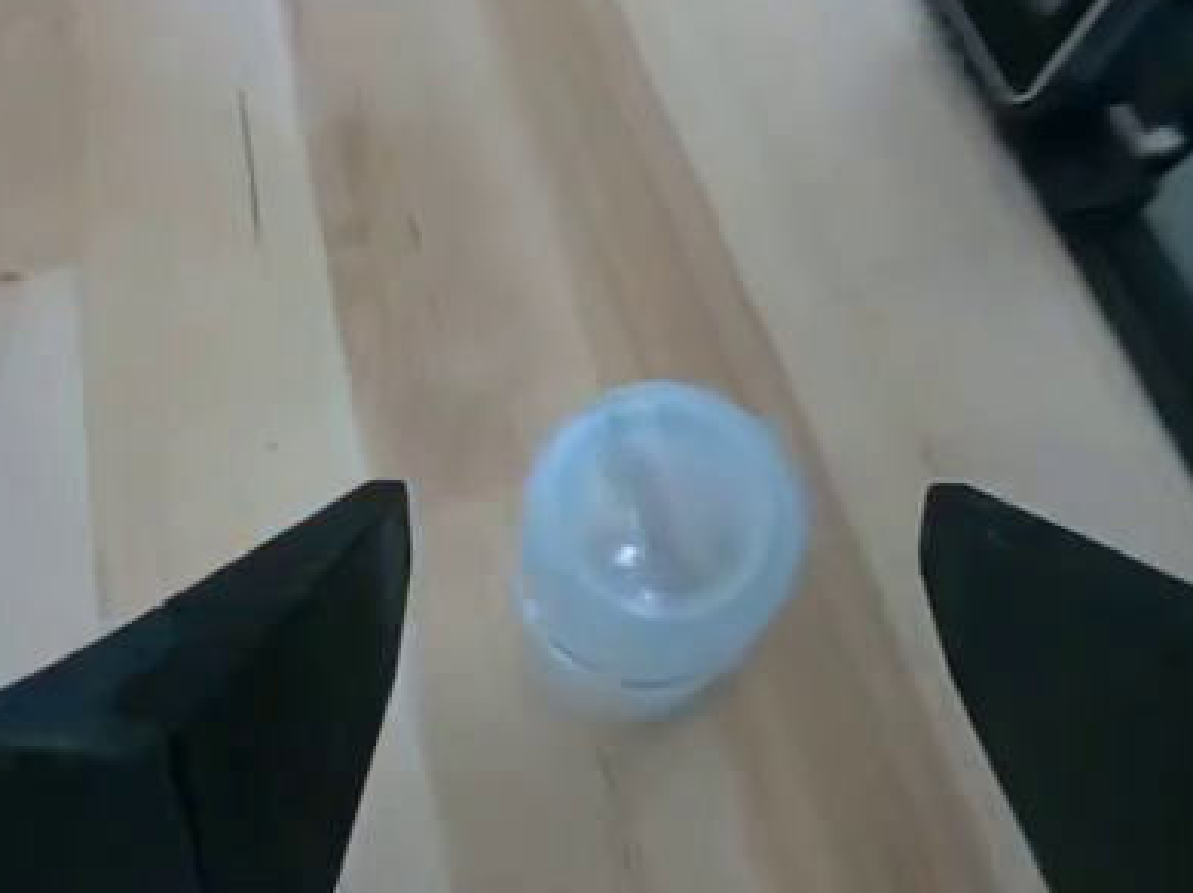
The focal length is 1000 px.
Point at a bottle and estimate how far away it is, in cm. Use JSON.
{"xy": [665, 493], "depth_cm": 11.7}
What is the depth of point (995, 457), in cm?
18.5
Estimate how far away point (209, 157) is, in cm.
20.8
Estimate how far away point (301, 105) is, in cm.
21.5
